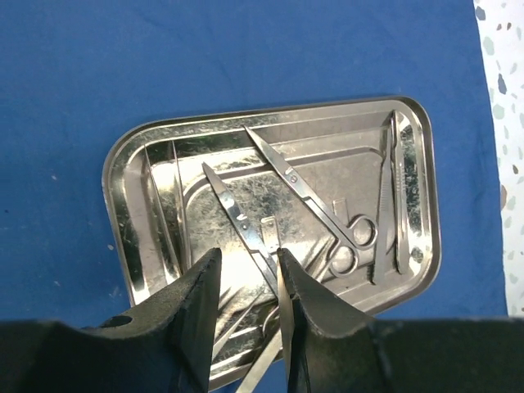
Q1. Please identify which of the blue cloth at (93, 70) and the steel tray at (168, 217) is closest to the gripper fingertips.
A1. Between the blue cloth and the steel tray, the end effector is closest to the steel tray.

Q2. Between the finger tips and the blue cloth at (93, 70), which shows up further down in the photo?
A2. In the photo, the finger tips appear further down.

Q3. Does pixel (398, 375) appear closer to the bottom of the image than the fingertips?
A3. Yes.

